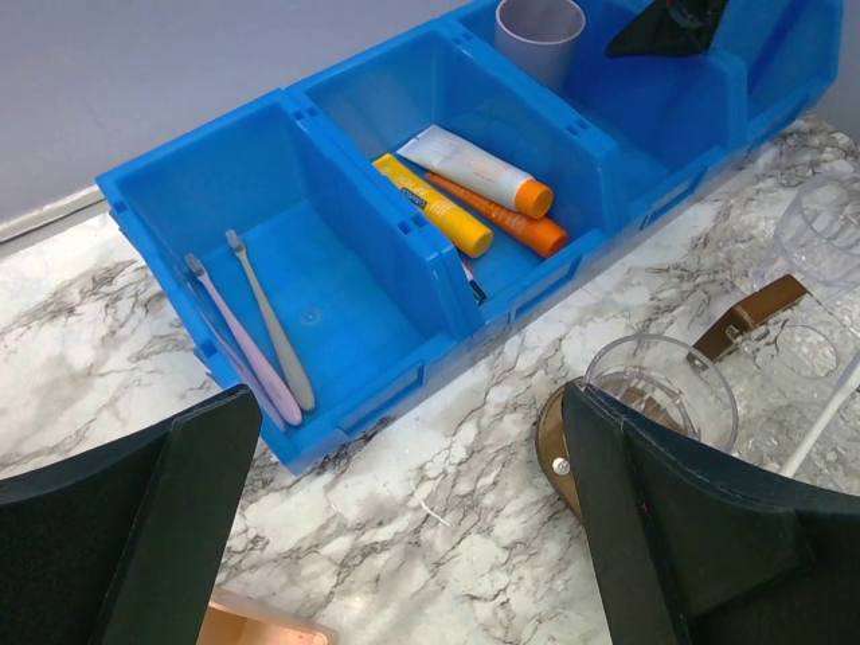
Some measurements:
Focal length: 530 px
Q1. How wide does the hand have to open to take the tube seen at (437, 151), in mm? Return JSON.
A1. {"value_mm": 34}

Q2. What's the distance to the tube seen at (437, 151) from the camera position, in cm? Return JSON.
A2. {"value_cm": 49.2}

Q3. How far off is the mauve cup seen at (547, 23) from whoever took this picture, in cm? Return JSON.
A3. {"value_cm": 48.5}

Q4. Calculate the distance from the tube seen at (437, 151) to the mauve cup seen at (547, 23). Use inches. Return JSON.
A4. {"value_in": 6.1}

